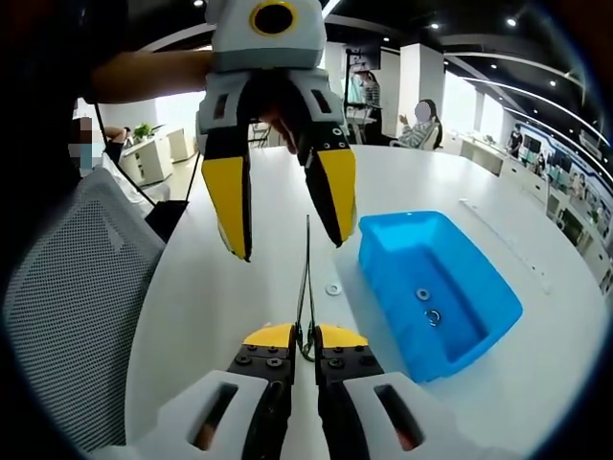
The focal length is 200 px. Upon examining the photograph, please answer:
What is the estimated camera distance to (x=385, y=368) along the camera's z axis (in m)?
0.127

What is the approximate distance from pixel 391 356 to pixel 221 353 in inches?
5.56

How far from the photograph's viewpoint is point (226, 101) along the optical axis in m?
0.093

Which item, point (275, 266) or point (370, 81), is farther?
point (370, 81)

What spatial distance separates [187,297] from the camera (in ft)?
0.587

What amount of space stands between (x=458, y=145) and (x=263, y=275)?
323.8 cm

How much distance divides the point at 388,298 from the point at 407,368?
6.5 centimetres

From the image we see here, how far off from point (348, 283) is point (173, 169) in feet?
12.745

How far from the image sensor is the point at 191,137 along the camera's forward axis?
3.310 m

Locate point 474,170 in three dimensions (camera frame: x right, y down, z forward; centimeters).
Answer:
(71.5, -27.6, 61.6)

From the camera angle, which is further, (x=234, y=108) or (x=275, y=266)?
(x=275, y=266)

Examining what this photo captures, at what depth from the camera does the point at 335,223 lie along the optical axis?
0.327 ft

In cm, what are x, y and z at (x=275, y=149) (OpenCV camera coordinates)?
(-10.9, -28.4, 63.3)

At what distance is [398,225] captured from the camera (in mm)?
213

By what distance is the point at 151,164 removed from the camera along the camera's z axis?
7.613 feet

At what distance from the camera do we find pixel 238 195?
87 mm

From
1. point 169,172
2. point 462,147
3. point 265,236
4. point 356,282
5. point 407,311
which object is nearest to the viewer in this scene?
point 407,311
